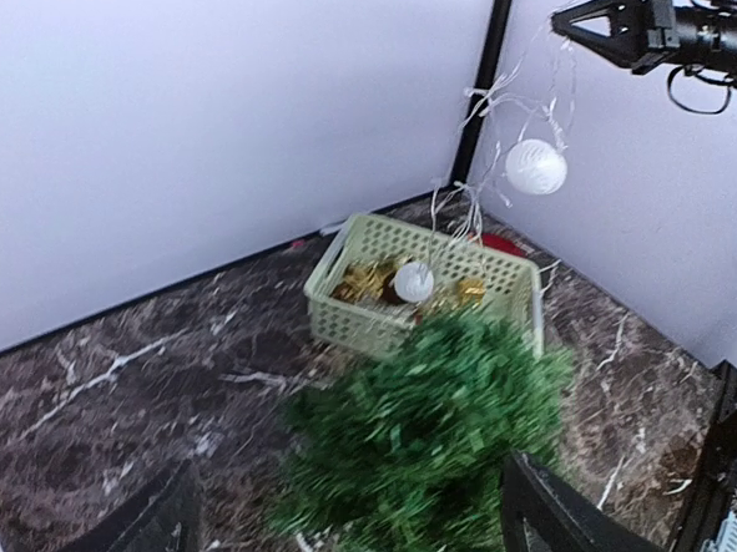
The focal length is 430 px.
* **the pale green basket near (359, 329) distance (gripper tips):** 419 mm
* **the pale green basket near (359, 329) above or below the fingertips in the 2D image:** above
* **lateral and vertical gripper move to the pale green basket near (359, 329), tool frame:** right by 16 mm, down by 199 mm
